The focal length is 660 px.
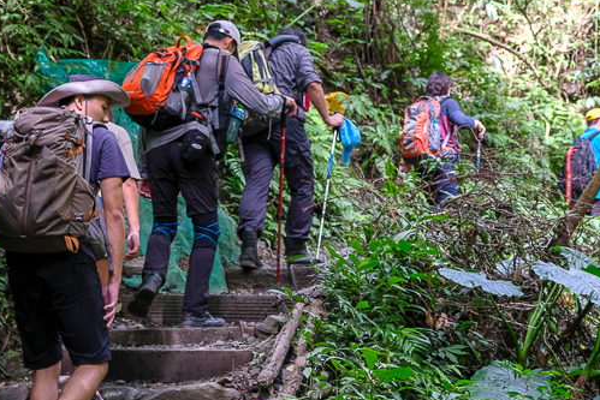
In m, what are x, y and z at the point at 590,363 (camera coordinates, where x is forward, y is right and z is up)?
(3.49, 1.53, -0.86)

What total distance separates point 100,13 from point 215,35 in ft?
9.03

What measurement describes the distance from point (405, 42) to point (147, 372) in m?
8.20

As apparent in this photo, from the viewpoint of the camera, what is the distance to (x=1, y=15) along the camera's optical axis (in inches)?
268

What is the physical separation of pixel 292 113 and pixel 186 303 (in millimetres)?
1857

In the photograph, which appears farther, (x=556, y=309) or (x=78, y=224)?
(x=556, y=309)

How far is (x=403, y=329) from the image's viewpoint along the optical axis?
3.83 meters

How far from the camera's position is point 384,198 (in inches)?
193

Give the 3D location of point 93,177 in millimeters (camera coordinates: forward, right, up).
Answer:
(3609, -1130, 123)

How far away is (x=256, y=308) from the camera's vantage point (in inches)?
217

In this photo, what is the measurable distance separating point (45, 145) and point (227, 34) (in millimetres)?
2385

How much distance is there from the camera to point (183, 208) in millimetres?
6777

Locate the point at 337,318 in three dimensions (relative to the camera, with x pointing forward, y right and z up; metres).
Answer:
(4.40, 0.25, -0.80)

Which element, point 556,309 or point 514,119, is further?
point 514,119

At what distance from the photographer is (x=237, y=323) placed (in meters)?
5.43

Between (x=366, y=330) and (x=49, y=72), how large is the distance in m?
4.41

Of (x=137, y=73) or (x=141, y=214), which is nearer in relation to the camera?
(x=137, y=73)

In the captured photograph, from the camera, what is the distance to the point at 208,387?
404 centimetres

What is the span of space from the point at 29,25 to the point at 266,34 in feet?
12.3

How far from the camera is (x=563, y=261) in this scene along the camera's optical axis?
4143 mm

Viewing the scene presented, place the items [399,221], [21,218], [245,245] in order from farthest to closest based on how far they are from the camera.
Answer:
[245,245] → [399,221] → [21,218]

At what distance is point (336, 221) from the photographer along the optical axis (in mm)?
8208

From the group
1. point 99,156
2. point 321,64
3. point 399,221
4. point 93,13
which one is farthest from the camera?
point 321,64
